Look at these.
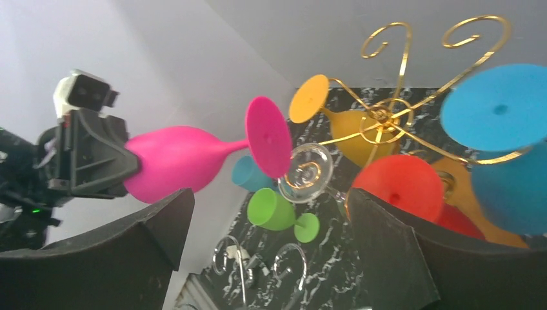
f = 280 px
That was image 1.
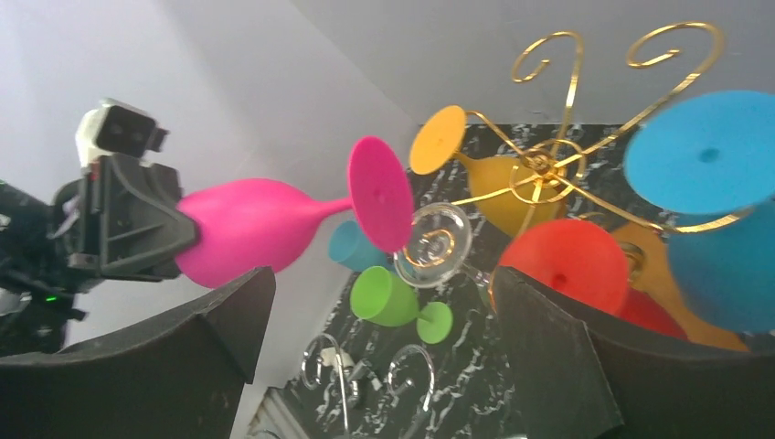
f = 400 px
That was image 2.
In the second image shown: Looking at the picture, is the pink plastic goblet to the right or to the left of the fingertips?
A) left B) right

A

